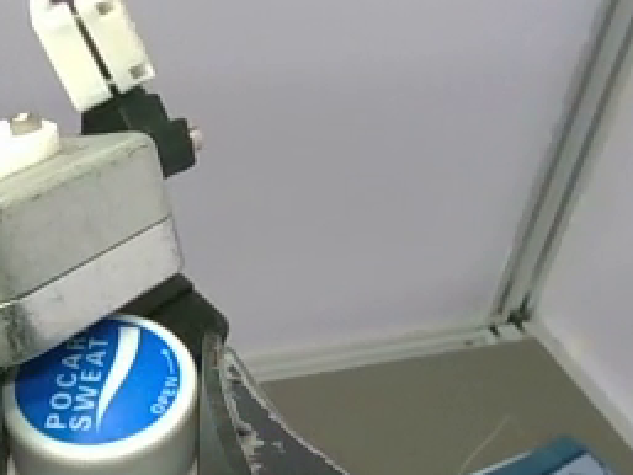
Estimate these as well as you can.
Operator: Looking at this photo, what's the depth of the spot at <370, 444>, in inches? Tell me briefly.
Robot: The spot at <370, 444> lies at roughly 33.4 in from the camera.
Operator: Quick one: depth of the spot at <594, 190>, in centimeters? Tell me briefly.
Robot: Seen from the camera, the spot at <594, 190> lies at a depth of 96.7 cm.
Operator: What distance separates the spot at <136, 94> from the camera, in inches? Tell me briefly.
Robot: Measured from the camera, the spot at <136, 94> is 6.3 in away.
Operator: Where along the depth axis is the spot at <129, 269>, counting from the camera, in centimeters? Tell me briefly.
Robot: The spot at <129, 269> is at a depth of 13.7 cm.
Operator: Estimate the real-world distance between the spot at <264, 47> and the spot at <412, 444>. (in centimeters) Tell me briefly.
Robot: Measured point to point, the spot at <264, 47> and the spot at <412, 444> are 36.1 cm apart.
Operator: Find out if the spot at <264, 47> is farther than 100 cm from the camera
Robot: no
